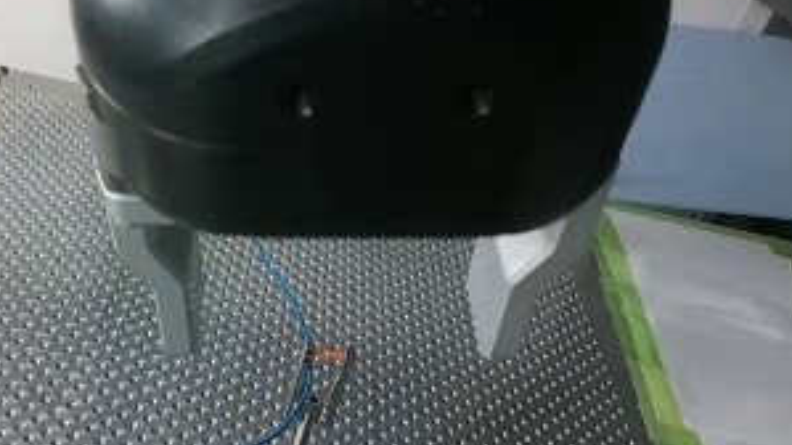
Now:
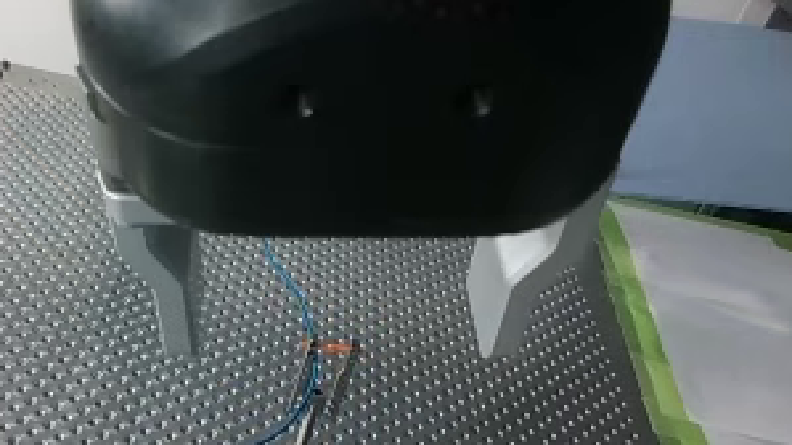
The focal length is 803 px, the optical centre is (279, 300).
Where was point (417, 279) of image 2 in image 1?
[414, 285]
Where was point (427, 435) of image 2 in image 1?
[424, 442]
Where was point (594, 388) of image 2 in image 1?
[591, 395]
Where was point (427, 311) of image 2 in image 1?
[424, 317]
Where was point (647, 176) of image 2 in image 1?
[644, 183]
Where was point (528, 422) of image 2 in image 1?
[525, 429]
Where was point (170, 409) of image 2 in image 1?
[167, 415]
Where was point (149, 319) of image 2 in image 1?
[146, 324]
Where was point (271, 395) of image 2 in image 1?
[268, 402]
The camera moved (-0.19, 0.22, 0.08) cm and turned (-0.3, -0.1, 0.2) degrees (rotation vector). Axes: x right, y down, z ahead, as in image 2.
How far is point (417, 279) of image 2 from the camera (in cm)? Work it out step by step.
Match in image 1: (414, 285)
Lens distortion: small
With the camera's turn undone = (414, 285) rotated by (0.3, 0.1, -0.2) degrees = (415, 280)
Parallax in x = 415 - 417 = -2 px, too small to triangulate
Estimated depth ≈ 84.9 cm
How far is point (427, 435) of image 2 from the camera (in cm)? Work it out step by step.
Match in image 1: (424, 442)
Lens distortion: small
With the camera's turn undone = (424, 442) rotated by (0.3, 0.1, -0.2) degrees = (426, 437)
Parallax in y = 437 - 435 = 2 px, too small to triangulate
Estimated depth ≈ 67.1 cm
